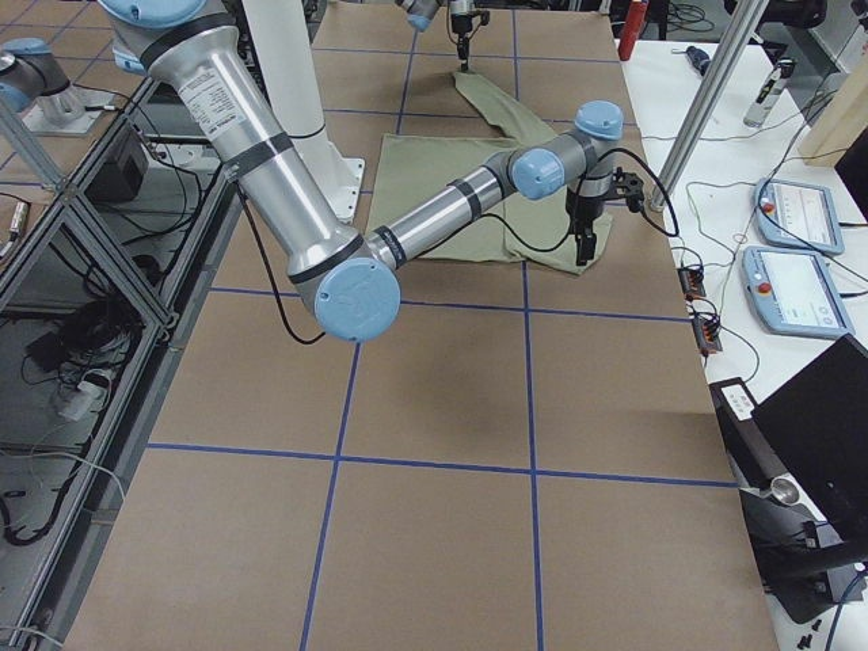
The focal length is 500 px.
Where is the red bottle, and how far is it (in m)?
(632, 29), 2.009 m
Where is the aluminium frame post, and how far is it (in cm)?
(743, 23), 101.4 cm
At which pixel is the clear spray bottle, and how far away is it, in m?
(765, 96), 1.771 m
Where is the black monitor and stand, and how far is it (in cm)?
(798, 456), 93.7 cm
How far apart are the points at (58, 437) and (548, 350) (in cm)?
177.7
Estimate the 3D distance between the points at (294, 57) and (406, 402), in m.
0.804
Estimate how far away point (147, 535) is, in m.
0.940
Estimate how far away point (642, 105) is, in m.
1.937
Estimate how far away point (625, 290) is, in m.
1.273
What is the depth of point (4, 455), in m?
1.767
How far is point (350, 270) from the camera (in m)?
0.639
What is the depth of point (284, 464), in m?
1.017
